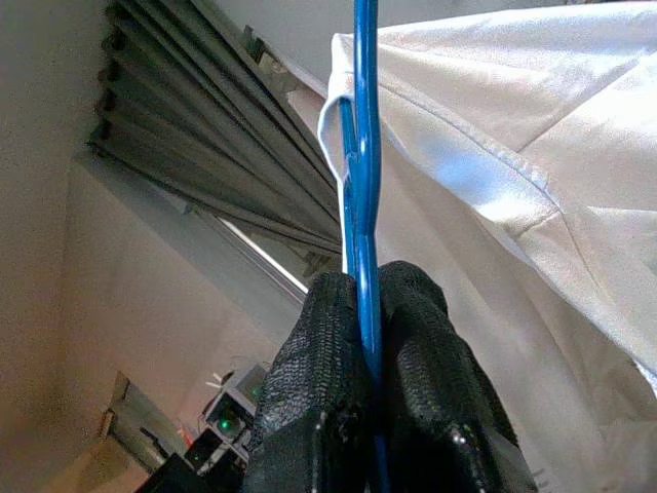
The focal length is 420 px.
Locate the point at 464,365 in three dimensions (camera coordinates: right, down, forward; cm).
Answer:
(2.1, 1.9, 6.4)

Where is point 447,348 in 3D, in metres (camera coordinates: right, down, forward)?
(0.019, 0.017, 0.065)

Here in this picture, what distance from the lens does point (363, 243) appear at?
7.8 cm

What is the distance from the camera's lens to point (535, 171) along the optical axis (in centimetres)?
14.2

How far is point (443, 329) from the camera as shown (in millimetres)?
70

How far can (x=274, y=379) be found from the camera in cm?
6.5

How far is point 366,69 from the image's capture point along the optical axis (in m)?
0.078

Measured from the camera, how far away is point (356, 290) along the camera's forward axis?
77mm

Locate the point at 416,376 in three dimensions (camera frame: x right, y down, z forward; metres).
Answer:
(0.014, 0.020, 0.063)

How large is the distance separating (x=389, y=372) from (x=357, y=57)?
0.057 m

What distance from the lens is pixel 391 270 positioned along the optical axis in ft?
0.304

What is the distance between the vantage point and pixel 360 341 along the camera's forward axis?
2.70 inches

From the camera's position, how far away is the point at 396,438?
62mm
